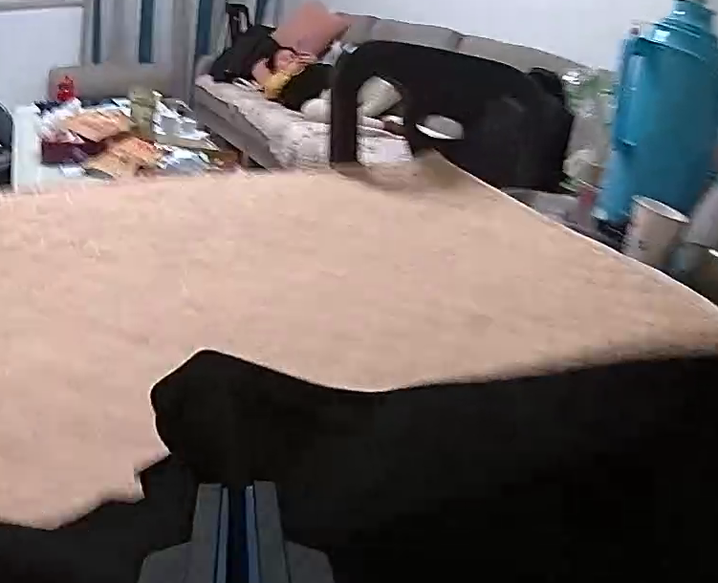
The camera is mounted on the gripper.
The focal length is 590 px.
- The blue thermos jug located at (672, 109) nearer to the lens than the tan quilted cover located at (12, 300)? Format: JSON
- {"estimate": false}
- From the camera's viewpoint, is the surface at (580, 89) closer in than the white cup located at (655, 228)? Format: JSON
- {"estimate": false}
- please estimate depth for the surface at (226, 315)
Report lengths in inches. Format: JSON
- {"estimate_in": 16.2}
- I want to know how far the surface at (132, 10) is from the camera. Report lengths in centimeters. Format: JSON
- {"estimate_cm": 351.3}
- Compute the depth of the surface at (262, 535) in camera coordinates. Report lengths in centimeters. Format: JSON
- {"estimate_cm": 10.1}
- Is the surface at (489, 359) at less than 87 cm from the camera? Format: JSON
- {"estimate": true}
